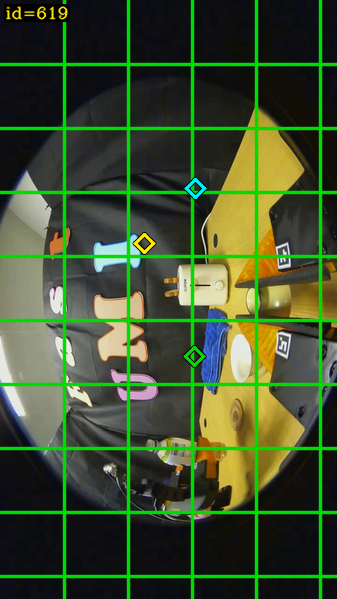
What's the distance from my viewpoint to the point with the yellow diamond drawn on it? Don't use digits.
Seventy centimetres
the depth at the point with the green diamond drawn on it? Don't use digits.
Eighty-two centimetres
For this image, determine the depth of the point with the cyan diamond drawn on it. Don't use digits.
Sixty centimetres
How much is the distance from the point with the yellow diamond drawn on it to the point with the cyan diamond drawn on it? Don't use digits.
Forty-two centimetres
